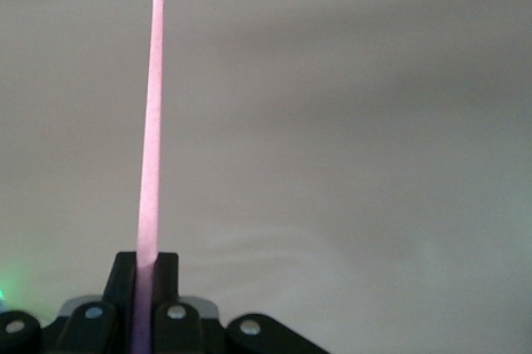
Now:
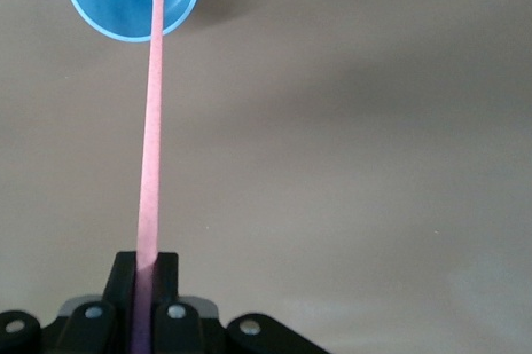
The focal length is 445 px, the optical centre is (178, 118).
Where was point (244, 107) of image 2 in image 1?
[176, 46]
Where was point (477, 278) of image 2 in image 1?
[351, 207]
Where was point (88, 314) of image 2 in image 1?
on the gripper
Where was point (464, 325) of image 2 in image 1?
[341, 248]
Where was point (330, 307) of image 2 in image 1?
[237, 227]
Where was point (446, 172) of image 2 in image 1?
[329, 114]
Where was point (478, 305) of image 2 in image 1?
[352, 230]
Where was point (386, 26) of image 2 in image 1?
out of view
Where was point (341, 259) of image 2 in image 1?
[247, 184]
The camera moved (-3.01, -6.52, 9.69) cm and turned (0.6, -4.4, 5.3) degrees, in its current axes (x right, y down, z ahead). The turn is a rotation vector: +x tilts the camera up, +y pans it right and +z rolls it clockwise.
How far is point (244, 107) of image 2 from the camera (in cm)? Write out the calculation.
Match in image 1: (176, 46)
Lens distortion: small
Without the rotation = (176, 46) rotated by (-0.6, 4.4, -5.3) degrees = (204, 50)
Shift in y = 50 − 107 = -57 px
Pixels from centre = 50 − 118 = -68 px
Depth = (focal length × move down − pixels from centre × move ahead) / shift = (445 × (-6.52) − (-68) × 9.69) / (-57) = (-2901.4 − (-658.92)) / (-57) = -2242.48 / (-57) = 39.3 cm
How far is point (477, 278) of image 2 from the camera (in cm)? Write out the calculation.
Match in image 1: (351, 207)
Lens distortion: small
Without the rotation = (351, 207) rotated by (-0.6, 4.4, -5.3) degrees = (400, 196)
Shift in y = 196 − 278 = -82 px
Pixels from centre = 196 − 118 = 78 px
Depth = (focal length × move down − pixels from centre × move ahead) / shift = (445 × (-6.52) − 78 × 9.69) / (-82) = (-2901.4 − 755.82) / (-82) = -3657.22 / (-82) = 44.6 cm
